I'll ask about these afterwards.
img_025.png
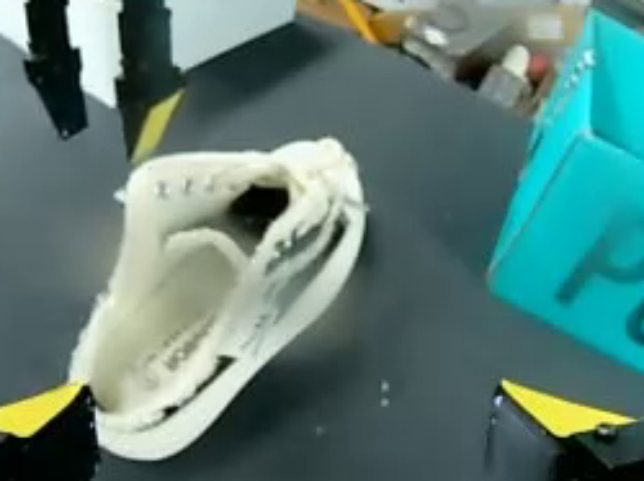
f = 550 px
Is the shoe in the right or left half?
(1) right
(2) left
2
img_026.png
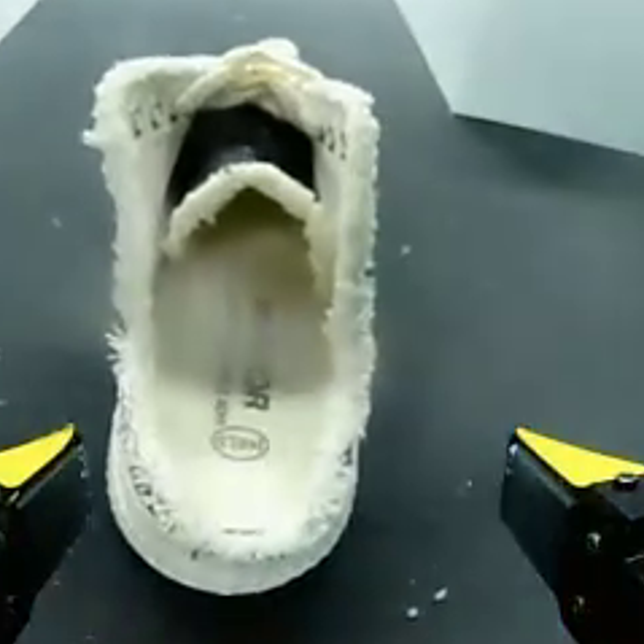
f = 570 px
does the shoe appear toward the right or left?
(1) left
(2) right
1
